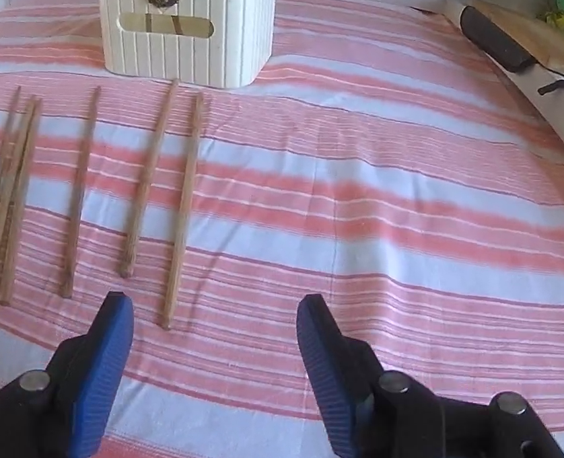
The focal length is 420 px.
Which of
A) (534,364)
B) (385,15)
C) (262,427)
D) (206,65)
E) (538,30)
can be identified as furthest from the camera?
(385,15)

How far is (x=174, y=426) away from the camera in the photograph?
14.7 centimetres

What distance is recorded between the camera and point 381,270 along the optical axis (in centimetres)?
22.1

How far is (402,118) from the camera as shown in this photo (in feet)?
1.175

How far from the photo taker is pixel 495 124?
379mm

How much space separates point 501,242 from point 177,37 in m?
0.313

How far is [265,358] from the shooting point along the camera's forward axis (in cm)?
17.8

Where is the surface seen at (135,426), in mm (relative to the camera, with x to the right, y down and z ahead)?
(-54, 80, 144)

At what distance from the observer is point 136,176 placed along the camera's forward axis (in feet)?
0.844

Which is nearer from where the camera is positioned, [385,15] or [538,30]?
[538,30]

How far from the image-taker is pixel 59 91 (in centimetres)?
33.2

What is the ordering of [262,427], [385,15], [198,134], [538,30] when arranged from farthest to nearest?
1. [385,15]
2. [538,30]
3. [198,134]
4. [262,427]

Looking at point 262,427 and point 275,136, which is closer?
point 262,427

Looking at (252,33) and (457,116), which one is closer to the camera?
(252,33)

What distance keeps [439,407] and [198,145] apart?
251 mm

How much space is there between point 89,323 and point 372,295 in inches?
5.46

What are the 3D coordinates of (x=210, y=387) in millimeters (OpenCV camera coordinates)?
(-28, 67, 163)

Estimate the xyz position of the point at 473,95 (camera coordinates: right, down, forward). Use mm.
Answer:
(228, -146, 427)

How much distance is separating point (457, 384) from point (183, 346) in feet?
0.427

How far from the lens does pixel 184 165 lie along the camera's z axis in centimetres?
27.3

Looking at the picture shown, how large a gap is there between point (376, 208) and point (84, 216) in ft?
0.593

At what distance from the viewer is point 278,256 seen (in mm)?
225

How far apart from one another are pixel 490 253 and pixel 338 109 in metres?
0.186
